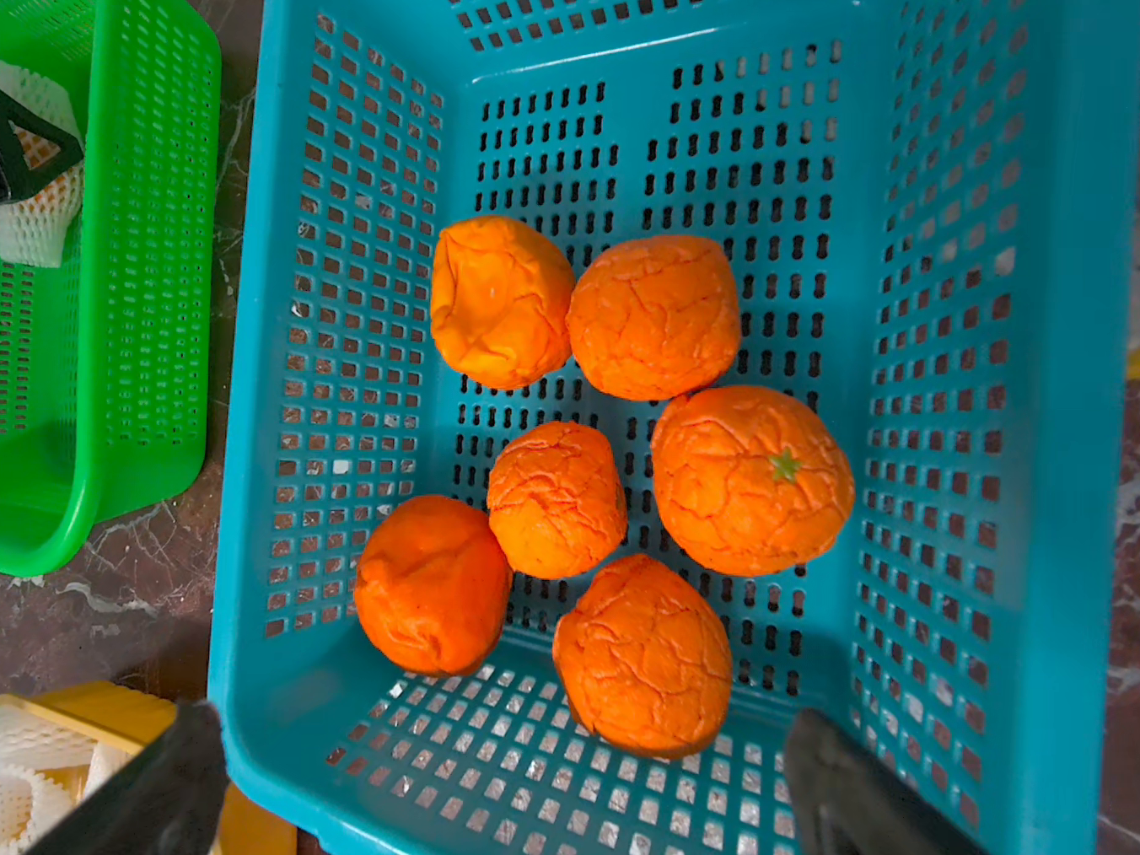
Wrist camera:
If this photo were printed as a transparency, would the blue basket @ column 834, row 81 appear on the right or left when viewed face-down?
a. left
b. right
a. left
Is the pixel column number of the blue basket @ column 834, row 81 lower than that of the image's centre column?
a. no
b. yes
a. no
